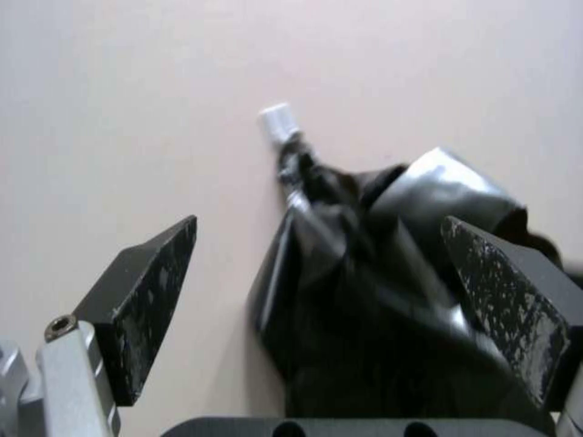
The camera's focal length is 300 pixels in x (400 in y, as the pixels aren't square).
closest between point 250,347 and point 358,22 - Point 250,347
depth excess of point 211,74 over point 288,278 - 9.1 centimetres
